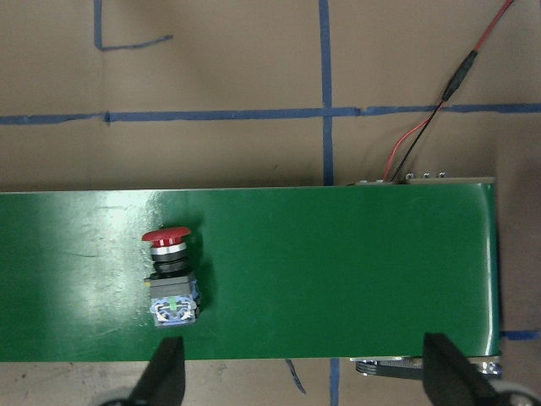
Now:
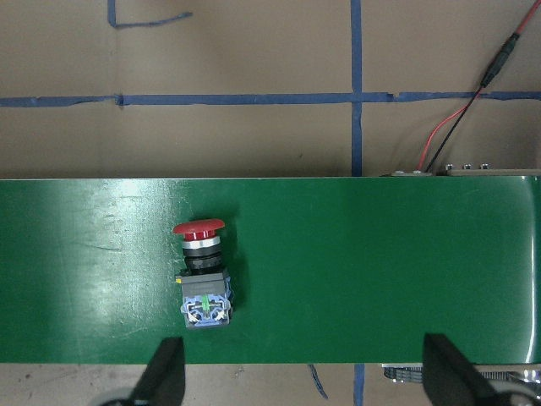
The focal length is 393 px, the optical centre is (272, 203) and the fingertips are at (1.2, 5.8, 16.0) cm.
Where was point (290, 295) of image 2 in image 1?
[254, 296]
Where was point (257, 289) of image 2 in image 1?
[222, 291]
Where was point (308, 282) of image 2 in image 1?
[271, 284]
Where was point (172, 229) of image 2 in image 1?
[142, 236]
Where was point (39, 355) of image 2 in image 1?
[23, 354]
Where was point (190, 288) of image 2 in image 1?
[159, 291]
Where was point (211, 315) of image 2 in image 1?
[178, 314]
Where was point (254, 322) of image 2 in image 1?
[219, 321]
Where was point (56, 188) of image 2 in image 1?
[35, 200]
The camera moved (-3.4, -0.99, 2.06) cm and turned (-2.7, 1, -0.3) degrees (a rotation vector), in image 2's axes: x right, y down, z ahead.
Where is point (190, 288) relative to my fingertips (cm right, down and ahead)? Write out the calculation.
Same point in image 1: (159, 291)
Lens distortion: small
With the camera's turn undone = (159, 291) rotated by (2.7, -1, 0.3) degrees = (152, 272)
Disparity in x = 152 - 190 = -38 px
Pixels from centre = 152 - 272 = -120 px
Depth = (focal length · move right - pixels from centre · move ahead) / disparity = (393 · (-3.4) - (-120) · 2.06) / (-38) = (-1336.2 - (-247.2)) / (-38) = -1089 / (-38) = 28.7 cm
Right of the camera = (x - centre x) · depth / focal length = (190 - 272) · 28.7 / 393 = -6.0 cm
Down from the camera = (y - centre y) · depth / focal length = (288 - 203) · 28.7 / 393 = 6.2 cm
Offset = (right, down, depth) - fingertips = (-6.0, 6.2, 28.7) - (1.2, 5.8, 16.0) = (-7.2, 0.4, 12.7) cm
Between the fingers? no
